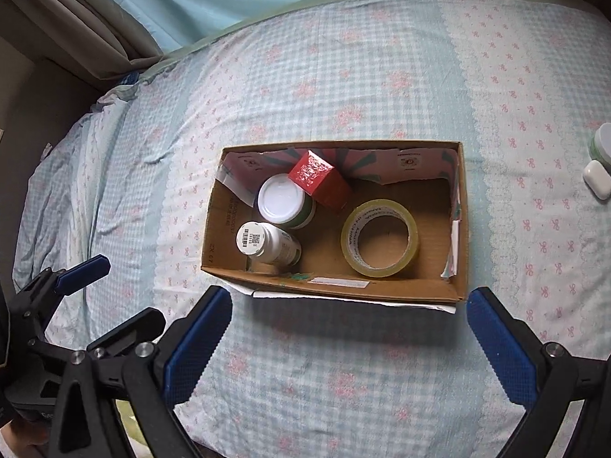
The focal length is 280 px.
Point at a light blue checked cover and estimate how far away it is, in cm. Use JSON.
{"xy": [392, 49], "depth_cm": 44.5}
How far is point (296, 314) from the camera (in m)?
0.372
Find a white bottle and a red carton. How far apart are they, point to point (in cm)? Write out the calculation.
White bottle: pixel (265, 242), depth ≈ 29.9 cm
Red carton: pixel (320, 178), depth ≈ 30.3 cm
Offset in the image plane ≈ 9.3 cm
Depth offset = 30.3 − 29.9 = 0.4 cm
Straight-line distance = √(offset in the image plane² + depth offset²) = √(9.3² + 0.4²) = 9.3 cm
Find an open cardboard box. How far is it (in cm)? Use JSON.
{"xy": [460, 227], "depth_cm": 26.1}
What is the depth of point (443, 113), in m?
0.390
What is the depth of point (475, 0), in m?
0.424
